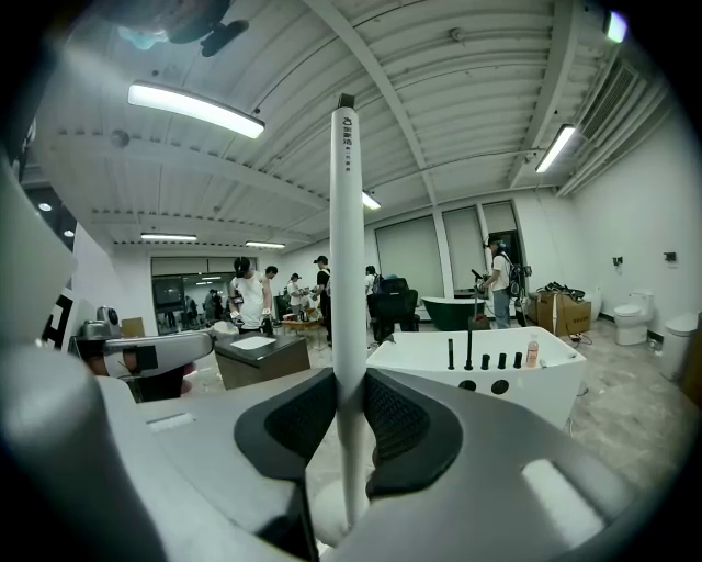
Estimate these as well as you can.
Query: The point at (459, 312) nearer to the lens than the point at (385, 285)? (Y/N)
Result: N
Query: Tell me the distance from the camera to the point at (442, 229). In feet, please.
Result: 11.2 ft
Query: Give me the depth of the point at (261, 204). In feet, please.
Result: 9.1 ft
Query: Where along the depth axis is the point at (452, 343), counting from the camera? In feet, please.
Result: 2.7 ft
